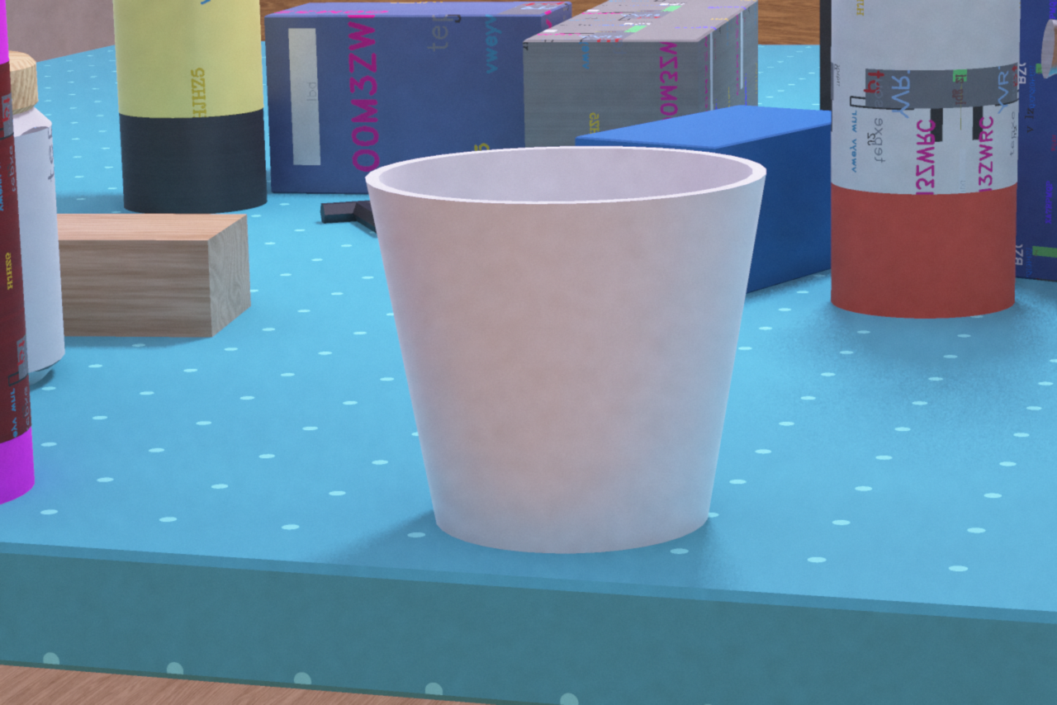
Question: Does the camera see the hex key at (348, 213) at a greater distance than the surface at (447, 357)?
Answer: yes

Question: camera to the cup at (568, 334) distance pls
(Unit: millimeters) Leave out the unit.
Answer: 576

Question: Depth order question: does the box at (393, 85) come after the surface at (814, 378) going away from the camera?
Answer: yes

Question: Does the surface at (522, 80) lie beyond 750 mm of the camera?
Answer: yes

Question: Estimate the distance from the camera to the surface at (62, 16). (Unit: millimeters) Leave out the unit.
Answer: 4947

Question: How far is the surface at (736, 450) located from the hex key at (348, 213)? (Unit: millimeters) Leave out the unit.
Answer: 403

Question: I'd like the distance from the camera to the surface at (736, 450). (Unit: millimeters) Leave out the unit.
Answer: 685

